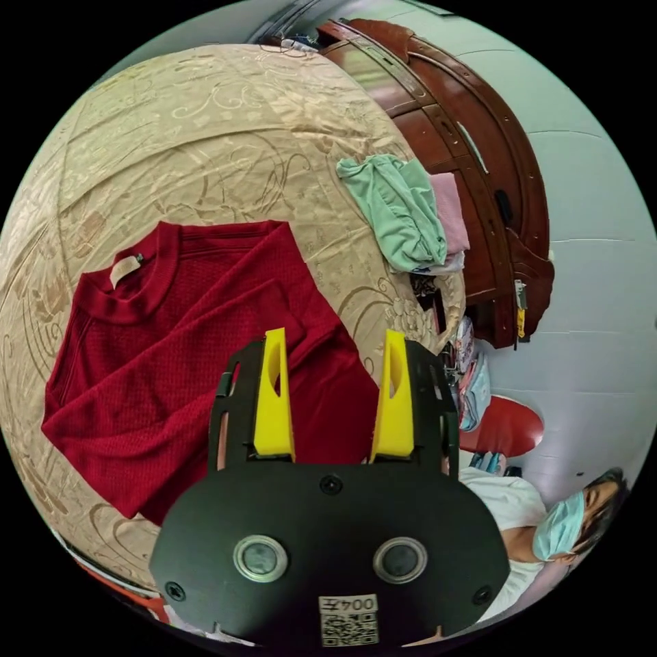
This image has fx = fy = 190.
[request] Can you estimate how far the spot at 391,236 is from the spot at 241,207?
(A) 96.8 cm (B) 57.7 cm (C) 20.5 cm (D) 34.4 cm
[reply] D
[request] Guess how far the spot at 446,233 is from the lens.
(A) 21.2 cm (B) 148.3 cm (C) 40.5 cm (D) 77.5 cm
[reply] C
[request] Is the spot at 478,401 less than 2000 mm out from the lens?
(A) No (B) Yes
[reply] B
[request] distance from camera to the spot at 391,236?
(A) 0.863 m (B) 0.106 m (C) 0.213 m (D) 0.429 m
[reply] D
